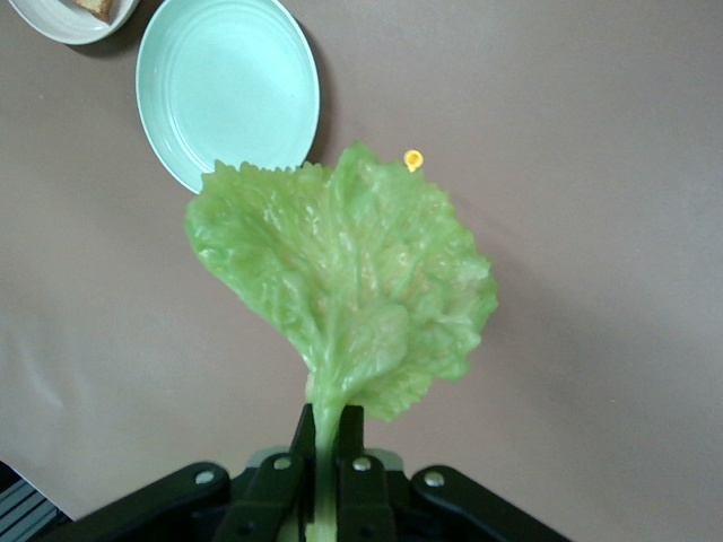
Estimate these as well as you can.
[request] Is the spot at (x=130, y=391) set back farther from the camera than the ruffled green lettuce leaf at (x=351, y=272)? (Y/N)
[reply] Y
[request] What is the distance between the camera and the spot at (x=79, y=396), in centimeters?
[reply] That's 63.8 centimeters.
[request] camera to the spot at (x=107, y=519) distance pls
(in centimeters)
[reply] 9.5 centimeters.
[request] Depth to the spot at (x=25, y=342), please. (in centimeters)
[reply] Estimated at 63.9 centimeters.
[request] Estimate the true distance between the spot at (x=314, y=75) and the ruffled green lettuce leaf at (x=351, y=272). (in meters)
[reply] It comes to 0.285 meters.
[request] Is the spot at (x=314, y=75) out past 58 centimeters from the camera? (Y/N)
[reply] N
